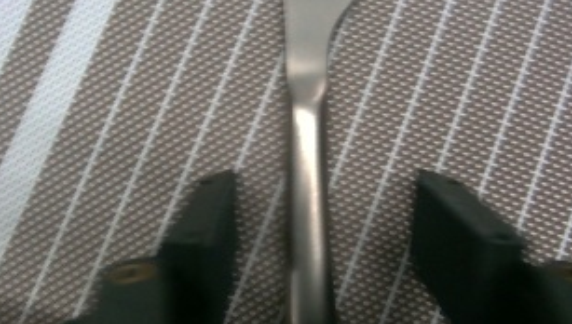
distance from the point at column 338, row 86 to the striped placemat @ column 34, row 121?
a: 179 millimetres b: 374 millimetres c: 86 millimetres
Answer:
c: 86 millimetres
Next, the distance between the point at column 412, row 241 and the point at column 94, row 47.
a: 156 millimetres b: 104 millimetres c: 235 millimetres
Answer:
b: 104 millimetres
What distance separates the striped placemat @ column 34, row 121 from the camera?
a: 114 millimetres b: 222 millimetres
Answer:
a: 114 millimetres
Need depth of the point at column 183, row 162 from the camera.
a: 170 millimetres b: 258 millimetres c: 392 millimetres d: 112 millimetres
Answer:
d: 112 millimetres
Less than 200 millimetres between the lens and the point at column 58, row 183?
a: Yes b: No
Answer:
a: Yes
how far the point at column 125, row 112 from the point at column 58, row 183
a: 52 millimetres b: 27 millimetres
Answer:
b: 27 millimetres
